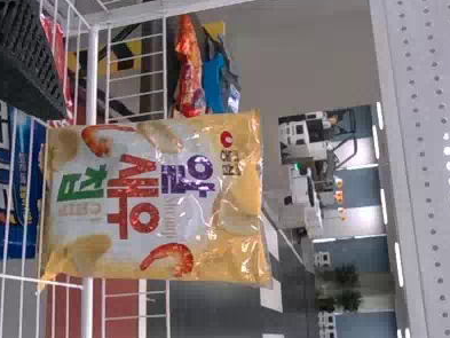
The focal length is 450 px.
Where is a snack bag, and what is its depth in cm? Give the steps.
Position in the image: (156, 199)
Edge pixels: (48, 208), (260, 198)
Apparent size = sqrt((260 - 48)**2 + (208 - 198)**2) = 212 px
Actual size ~ 20.5 cm
Depth = focal length * actual size / apparent size = 450 * 20.5 / 212 = 43.5 cm
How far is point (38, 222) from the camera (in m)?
0.486
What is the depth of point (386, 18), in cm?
48.4
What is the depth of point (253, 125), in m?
0.478
